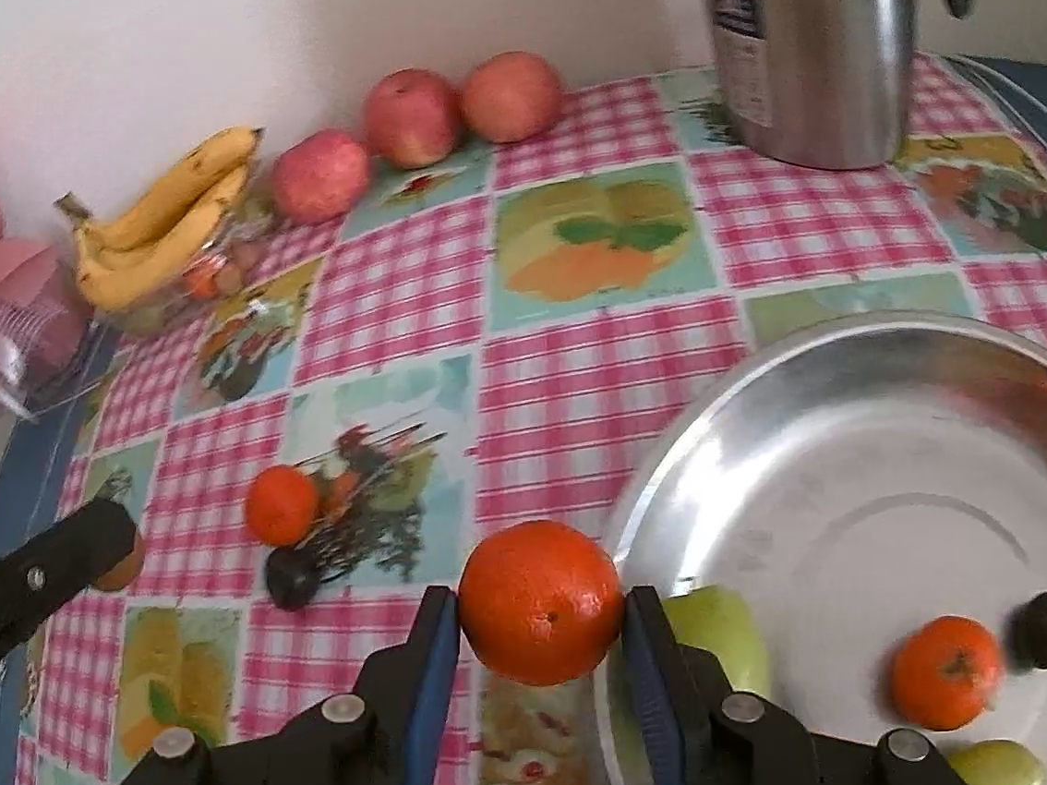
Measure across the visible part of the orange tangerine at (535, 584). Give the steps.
Physical span ~ 3.6 cm
Edge pixels: (517, 525), (565, 683)
Span in pixels = sqrt((565 - 517)**2 + (683 - 525)**2) = 165 px
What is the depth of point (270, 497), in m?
0.233
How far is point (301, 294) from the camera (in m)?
0.349
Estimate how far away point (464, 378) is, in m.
0.269
